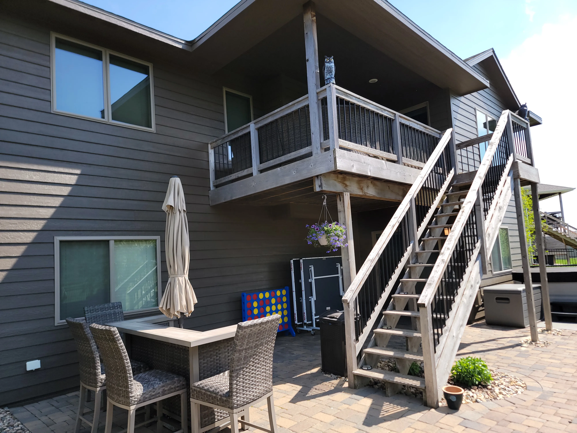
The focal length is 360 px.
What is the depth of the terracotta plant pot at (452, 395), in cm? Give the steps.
Opposite edges: (452, 385), (452, 409)
Physical size ~ 22.6 cm
Size in the image = 409 - 385 = 24 px
Distance from the camera = focal length * physical size / size in the image = 360 * 22.6 / 24 = 339.0 cm
